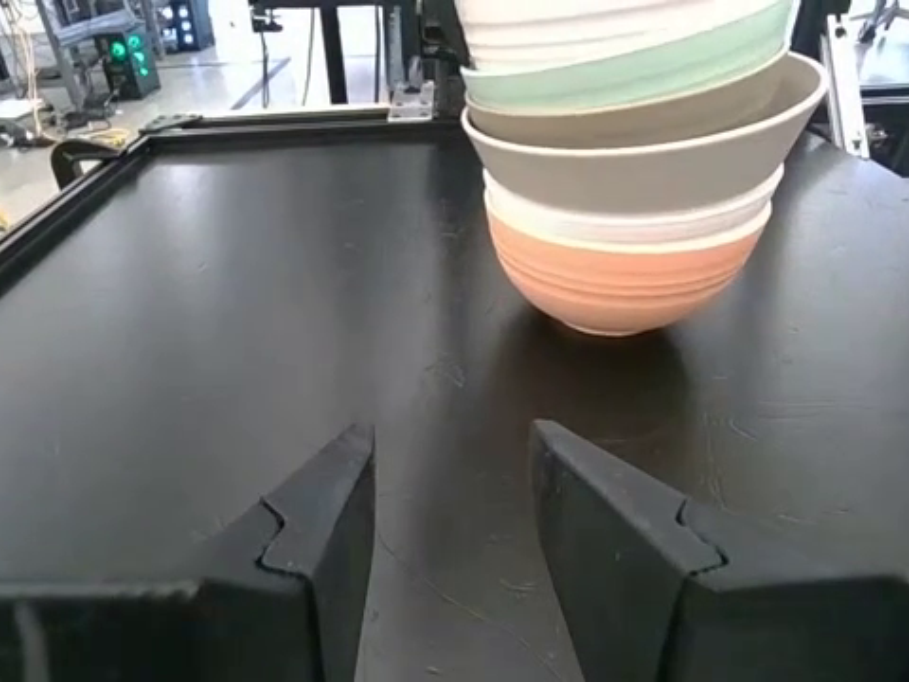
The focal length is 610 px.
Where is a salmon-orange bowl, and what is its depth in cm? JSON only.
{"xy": [614, 290], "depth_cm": 28.8}
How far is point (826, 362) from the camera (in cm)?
32.8
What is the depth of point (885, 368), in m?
0.323
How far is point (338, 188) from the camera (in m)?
0.582
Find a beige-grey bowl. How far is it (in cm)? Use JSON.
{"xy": [690, 114], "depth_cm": 24.0}
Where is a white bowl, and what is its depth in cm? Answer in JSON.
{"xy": [559, 226], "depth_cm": 28.0}
